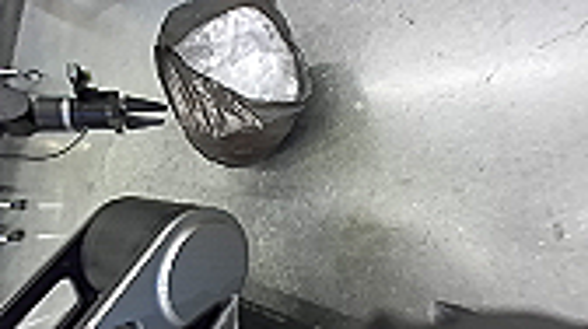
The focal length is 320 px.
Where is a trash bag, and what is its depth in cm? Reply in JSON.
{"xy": [232, 68], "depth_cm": 57.8}
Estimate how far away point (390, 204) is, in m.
0.56
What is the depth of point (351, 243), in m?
0.59
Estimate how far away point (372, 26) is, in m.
0.63
